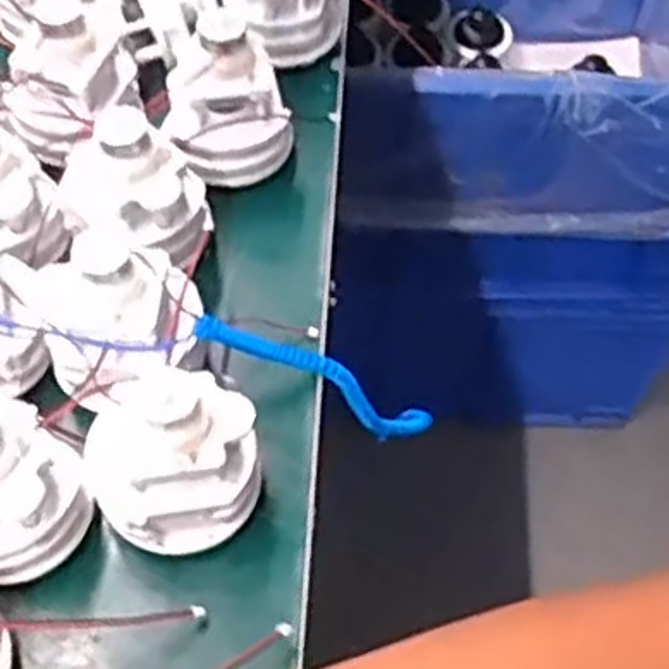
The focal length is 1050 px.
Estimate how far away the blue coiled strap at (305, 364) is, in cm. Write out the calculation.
Opposite edges: (202, 315), (419, 434)
Actual size ≈ 12.7 cm
Apparent size = √((419 − 202)² + (434 − 315)²) = 247 px
Depth = focal length × actual size ÷ apparent size = 1050 × 12.7 ÷ 247 = 54.0 cm
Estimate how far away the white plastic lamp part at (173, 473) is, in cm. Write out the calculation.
Opposite edges: (169, 367), (169, 556)
Actual size ≈ 8.0 cm
Apparent size = 556 − 367 = 189 px
Depth = focal length × actual size ÷ apparent size = 1050 × 8.0 ÷ 189 = 44.4 cm
